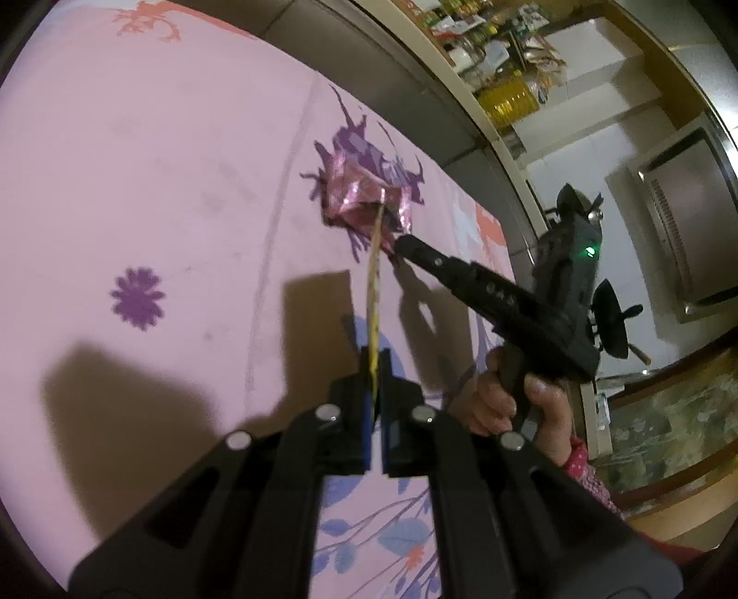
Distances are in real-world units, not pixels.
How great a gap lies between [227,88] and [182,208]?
4.83 inches

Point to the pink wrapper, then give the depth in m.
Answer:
(357, 202), 0.201 m

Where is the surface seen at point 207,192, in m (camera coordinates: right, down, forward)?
(-0.089, -0.054, 0.128)

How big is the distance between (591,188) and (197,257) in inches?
58.46

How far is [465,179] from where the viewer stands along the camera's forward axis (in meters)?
0.87

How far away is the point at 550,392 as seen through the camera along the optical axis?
159 mm

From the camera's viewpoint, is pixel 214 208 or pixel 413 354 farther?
pixel 413 354

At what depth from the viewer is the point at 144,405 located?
0.257 ft

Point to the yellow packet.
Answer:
(375,295)

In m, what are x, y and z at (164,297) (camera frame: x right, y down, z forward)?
(-0.090, 0.002, 0.099)

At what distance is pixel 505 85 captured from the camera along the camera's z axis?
785 mm

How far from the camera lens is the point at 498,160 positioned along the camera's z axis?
2.585ft

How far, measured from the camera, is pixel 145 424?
0.08 m

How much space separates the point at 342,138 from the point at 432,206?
0.15 metres

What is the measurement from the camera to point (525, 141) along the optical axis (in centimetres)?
107.5

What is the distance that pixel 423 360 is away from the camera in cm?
23.1

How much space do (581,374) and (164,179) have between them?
271mm

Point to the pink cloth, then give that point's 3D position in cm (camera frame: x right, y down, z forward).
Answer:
(161, 161), at (-11.3, -7.1, 10.9)

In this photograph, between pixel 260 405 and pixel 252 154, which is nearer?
pixel 260 405
